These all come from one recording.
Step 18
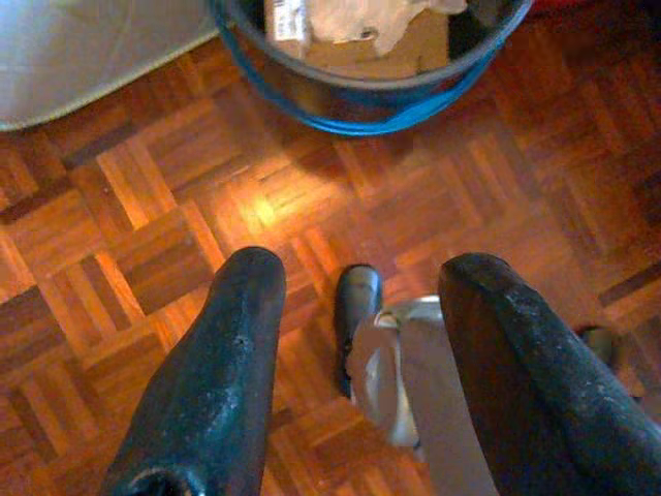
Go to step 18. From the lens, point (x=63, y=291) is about 63.5 cm away.
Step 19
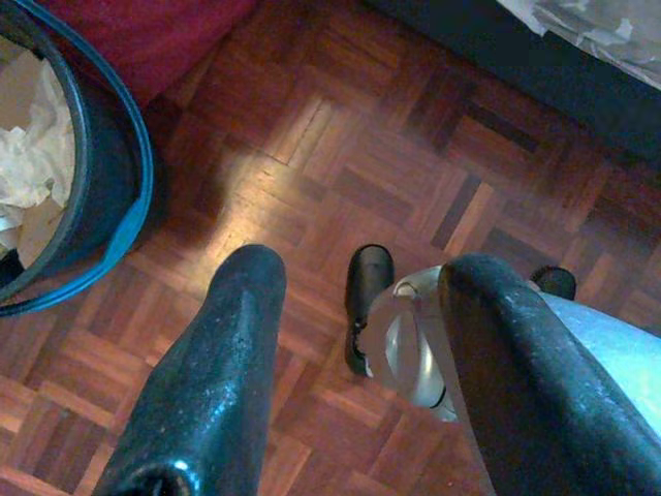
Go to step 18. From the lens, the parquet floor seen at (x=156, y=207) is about 63.2 cm away.
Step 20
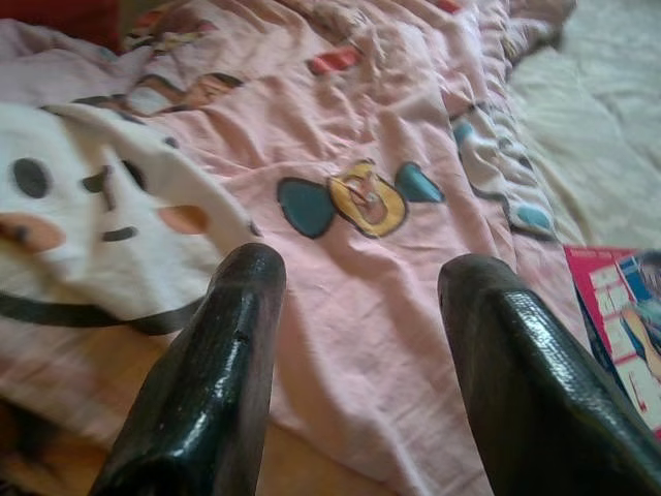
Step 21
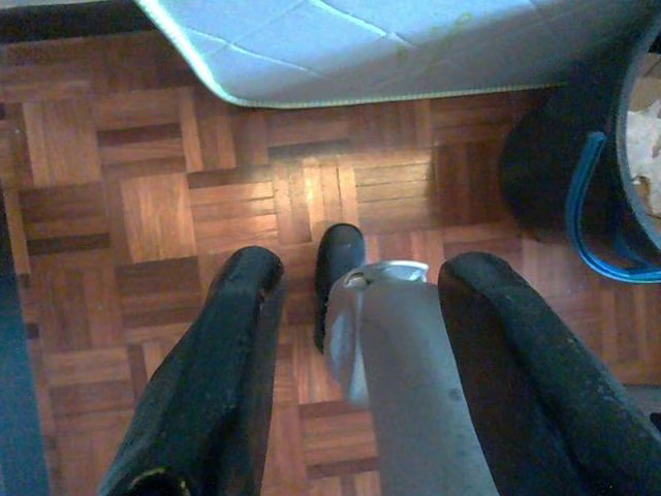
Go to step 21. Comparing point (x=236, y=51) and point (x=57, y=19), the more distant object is point (x=57, y=19).
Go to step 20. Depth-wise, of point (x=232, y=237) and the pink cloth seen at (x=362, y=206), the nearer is point (x=232, y=237).
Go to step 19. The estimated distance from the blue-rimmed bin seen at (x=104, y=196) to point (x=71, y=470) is 50.9 cm.
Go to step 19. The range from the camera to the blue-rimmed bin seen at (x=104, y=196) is 38.8 cm.
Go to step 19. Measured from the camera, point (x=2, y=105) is 44.5 cm away.
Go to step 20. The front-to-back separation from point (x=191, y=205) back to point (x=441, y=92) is 20.9 cm.
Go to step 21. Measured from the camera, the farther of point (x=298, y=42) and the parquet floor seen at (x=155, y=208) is the parquet floor seen at (x=155, y=208).
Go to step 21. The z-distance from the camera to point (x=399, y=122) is 62.7 cm.
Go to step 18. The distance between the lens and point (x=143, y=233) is 63.4 cm.
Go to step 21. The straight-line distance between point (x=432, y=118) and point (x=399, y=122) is 4.9 cm.
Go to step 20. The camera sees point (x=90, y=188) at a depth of 21.4 cm.
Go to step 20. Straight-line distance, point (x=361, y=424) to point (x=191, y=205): 15.7 cm.
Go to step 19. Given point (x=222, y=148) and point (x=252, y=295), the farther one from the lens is point (x=222, y=148).
